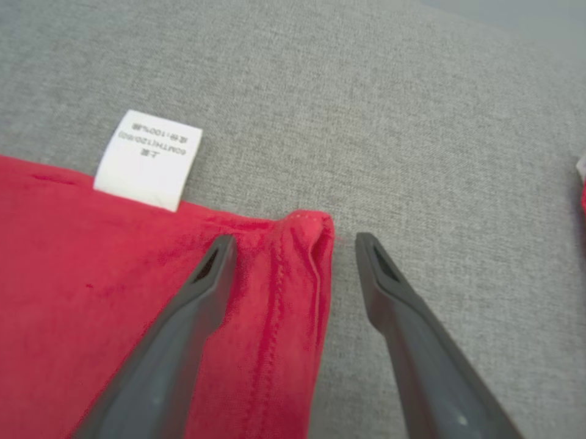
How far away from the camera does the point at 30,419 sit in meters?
0.07

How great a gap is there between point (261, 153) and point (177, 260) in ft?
0.17

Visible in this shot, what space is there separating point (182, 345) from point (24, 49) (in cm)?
14.1

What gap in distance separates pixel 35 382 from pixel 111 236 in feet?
0.14

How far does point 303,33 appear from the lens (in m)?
0.15

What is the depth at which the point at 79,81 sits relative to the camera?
0.12 meters

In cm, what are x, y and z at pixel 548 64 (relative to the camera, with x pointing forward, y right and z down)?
(18.5, 15.8, -9.6)

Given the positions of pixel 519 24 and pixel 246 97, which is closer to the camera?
pixel 246 97

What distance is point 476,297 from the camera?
114 mm

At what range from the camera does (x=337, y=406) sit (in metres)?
0.09

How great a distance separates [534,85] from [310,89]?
0.446 ft

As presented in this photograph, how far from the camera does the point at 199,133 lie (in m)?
0.11

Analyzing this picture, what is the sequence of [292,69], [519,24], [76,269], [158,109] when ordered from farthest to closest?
[519,24] → [292,69] → [158,109] → [76,269]

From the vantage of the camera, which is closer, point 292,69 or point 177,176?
point 177,176

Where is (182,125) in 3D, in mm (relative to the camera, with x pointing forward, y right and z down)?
(109, -40, -34)

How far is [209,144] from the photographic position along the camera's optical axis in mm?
115

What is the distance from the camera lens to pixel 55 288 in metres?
0.09

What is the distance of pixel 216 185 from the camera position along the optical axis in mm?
110

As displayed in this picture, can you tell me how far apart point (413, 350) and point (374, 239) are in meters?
0.04

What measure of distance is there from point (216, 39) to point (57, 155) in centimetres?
8.4

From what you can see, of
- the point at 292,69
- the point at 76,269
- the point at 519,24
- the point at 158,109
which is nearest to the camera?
the point at 76,269

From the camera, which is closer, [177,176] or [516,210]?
[177,176]

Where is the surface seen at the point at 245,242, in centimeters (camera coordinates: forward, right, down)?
(10.3, -1.6, 0.8)
